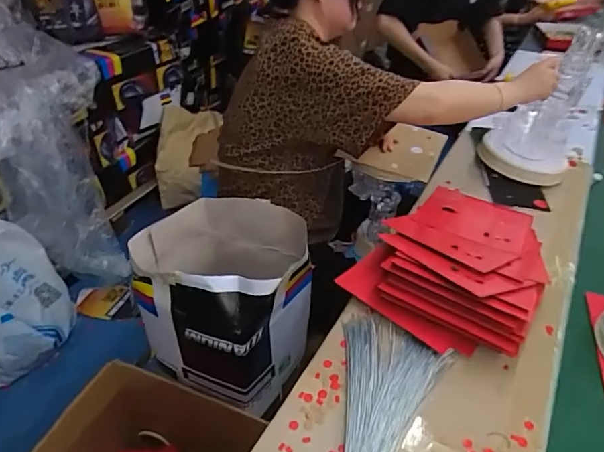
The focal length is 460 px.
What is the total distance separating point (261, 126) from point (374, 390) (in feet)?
1.970

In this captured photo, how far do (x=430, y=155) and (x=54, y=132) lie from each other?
1.304 meters

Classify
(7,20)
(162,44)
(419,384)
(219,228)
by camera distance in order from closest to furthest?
(419,384), (219,228), (7,20), (162,44)

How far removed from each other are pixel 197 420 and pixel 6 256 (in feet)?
2.599

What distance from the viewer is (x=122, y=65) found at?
72.92 inches

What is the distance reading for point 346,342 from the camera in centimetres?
74.0

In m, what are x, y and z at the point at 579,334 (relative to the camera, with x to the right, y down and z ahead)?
(0.506, 0.198, 0.834)

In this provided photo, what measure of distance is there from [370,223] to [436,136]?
28.8 cm

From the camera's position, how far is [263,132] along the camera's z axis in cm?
100.5

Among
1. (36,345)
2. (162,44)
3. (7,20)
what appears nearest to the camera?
(36,345)

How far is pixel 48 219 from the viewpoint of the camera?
1.676 meters

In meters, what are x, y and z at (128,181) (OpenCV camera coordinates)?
(-0.818, -0.212, 2.150)

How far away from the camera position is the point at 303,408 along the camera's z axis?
659 mm

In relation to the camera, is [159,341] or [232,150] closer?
[159,341]

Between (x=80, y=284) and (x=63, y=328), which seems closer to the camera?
(x=63, y=328)

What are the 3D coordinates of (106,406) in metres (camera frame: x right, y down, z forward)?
(-0.533, 0.494, 1.247)

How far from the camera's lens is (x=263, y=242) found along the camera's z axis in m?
1.038

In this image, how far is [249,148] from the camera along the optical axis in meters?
1.049

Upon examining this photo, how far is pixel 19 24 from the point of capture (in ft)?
5.728

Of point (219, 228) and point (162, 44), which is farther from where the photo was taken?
point (162, 44)

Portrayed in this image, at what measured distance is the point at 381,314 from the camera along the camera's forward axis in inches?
30.41

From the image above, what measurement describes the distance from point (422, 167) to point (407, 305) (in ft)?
1.305

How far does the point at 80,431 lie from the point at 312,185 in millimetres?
902
